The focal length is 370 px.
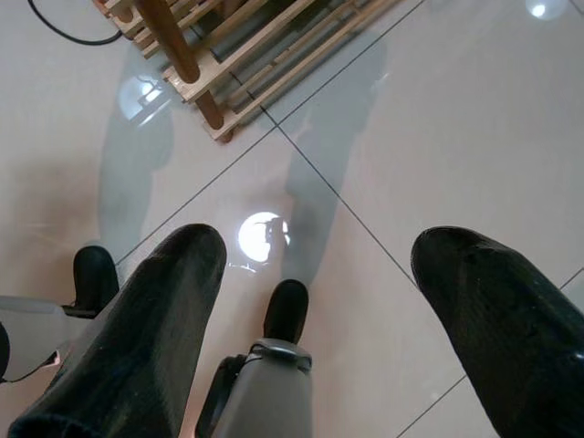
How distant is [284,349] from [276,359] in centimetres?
1.3

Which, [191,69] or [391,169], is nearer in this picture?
[191,69]

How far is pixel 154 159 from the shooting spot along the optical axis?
0.68 meters

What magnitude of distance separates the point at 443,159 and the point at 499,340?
654 mm

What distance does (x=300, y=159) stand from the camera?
0.69m

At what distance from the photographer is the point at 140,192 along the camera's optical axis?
68.0 centimetres

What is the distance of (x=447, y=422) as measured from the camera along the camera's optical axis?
25.78 inches

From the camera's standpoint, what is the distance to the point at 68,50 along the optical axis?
0.68 metres

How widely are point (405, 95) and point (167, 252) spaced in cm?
68.0

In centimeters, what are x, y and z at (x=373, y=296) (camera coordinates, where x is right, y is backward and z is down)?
(15.4, -67.2, 15.1)

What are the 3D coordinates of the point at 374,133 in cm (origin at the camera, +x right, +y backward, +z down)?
(15.7, -67.9, -15.0)

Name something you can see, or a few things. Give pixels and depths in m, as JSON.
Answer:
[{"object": "rack", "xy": [196, 77], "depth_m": 0.408}]

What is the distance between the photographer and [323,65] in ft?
2.24

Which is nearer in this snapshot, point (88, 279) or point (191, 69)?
point (191, 69)

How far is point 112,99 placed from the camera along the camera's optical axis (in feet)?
2.24

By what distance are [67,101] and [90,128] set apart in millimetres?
67

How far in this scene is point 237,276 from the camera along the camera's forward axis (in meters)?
0.69

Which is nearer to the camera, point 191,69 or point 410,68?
point 191,69
